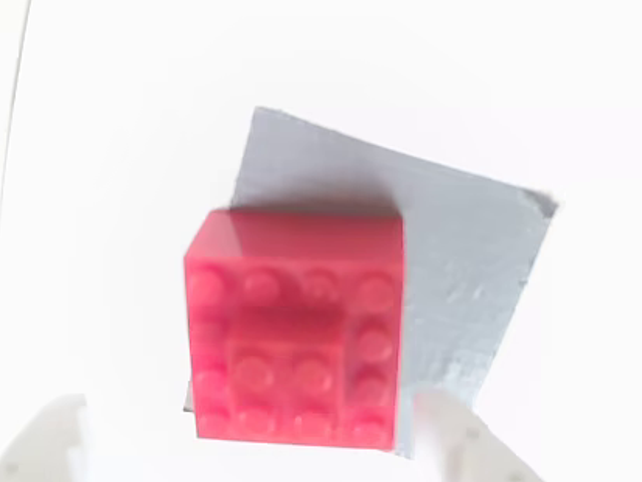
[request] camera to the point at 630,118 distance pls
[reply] Looking through the camera, the point at 630,118 is about 136 mm away.
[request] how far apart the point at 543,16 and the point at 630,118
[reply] Between the point at 543,16 and the point at 630,118, the distance is 23 mm.
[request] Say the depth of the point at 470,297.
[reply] The z-distance from the camera to the point at 470,297 is 149 mm.
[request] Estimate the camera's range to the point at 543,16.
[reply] In camera coordinates, the point at 543,16 has a depth of 132 mm.
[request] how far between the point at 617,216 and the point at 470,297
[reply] The direct distance between the point at 617,216 and the point at 470,297 works out to 31 mm.
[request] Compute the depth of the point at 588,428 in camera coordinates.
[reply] Looking through the camera, the point at 588,428 is about 156 mm away.
